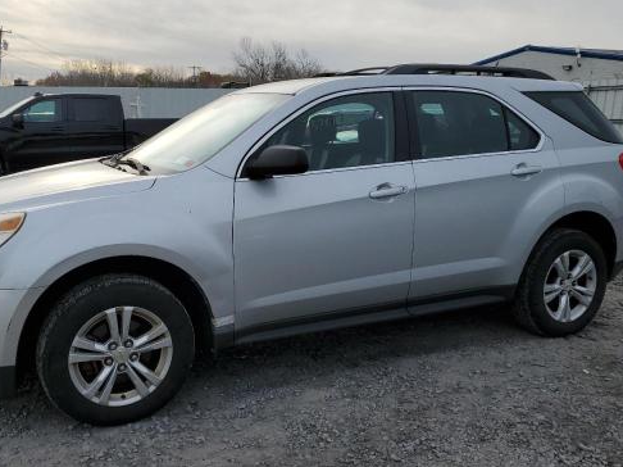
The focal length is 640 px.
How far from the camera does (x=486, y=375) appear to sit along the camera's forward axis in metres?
3.87

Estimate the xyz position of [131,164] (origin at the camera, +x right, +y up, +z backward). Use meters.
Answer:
(-1.09, 0.41, -3.83)

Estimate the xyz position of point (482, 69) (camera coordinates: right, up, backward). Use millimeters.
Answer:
(1138, 1090, -4373)

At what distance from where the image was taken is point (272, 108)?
11.8ft

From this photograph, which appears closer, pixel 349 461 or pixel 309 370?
pixel 349 461

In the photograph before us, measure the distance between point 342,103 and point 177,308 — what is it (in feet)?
5.01

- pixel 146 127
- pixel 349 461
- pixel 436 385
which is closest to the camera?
pixel 349 461

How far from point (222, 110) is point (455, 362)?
85.2 inches

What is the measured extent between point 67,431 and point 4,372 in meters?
0.45

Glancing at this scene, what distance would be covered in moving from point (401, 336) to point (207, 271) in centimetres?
177

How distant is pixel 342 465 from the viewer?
287 centimetres

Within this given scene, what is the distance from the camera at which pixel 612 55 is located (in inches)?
1027

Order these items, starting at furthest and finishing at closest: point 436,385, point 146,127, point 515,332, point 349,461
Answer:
point 146,127, point 515,332, point 436,385, point 349,461

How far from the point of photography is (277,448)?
9.87ft

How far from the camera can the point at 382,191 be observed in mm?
3645

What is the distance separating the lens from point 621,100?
17565 millimetres

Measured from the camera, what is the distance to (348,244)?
11.7ft

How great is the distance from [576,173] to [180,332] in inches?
110

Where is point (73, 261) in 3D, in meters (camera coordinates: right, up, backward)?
(-1.10, -0.13, -2.92)

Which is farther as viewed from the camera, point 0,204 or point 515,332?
point 515,332

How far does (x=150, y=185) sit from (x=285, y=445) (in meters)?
1.44

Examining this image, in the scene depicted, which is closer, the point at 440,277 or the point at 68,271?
the point at 68,271

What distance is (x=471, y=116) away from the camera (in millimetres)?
4105
